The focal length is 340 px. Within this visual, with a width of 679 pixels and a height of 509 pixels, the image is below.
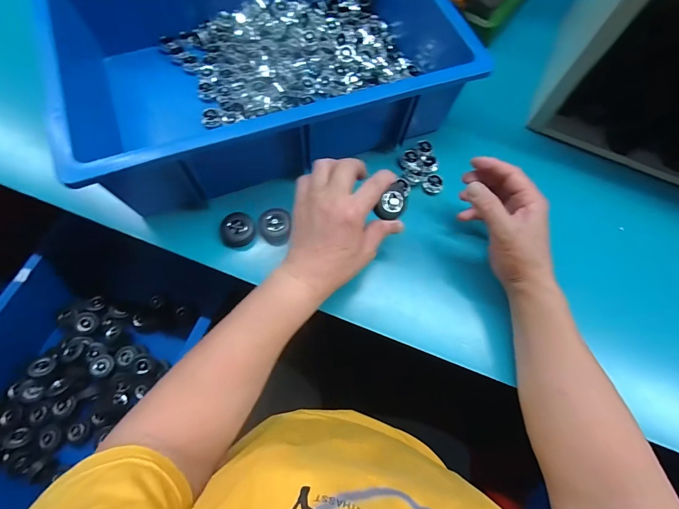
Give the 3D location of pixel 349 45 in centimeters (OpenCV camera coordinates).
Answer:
(1.3, -29.7, 47.8)

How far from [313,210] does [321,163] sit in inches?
1.92

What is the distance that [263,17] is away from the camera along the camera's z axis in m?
0.494

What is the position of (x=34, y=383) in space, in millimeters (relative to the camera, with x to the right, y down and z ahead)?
(-486, 207, 538)

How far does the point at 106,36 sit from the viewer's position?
1.543ft

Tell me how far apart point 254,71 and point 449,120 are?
27.8 centimetres

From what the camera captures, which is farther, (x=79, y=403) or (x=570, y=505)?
(x=79, y=403)

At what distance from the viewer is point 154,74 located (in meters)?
0.486

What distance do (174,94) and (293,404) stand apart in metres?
0.492

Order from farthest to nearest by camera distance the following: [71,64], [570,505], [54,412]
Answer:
[54,412] → [71,64] → [570,505]

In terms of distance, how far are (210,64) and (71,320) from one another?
0.471 meters

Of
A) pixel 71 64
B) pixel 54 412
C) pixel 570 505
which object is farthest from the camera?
pixel 54 412

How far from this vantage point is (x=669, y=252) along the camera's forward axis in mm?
583

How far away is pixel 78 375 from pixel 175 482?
44.0 centimetres

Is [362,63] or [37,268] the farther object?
[37,268]

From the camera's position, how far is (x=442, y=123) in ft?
1.536

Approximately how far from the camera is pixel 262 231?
392 mm

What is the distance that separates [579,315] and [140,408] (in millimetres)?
874

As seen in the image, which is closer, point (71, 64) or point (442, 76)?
point (442, 76)

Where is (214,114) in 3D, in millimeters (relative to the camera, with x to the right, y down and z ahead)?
(-161, -181, 434)

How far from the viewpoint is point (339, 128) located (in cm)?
41.0

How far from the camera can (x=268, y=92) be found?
44.9 centimetres

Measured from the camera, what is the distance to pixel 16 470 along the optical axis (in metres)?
0.492
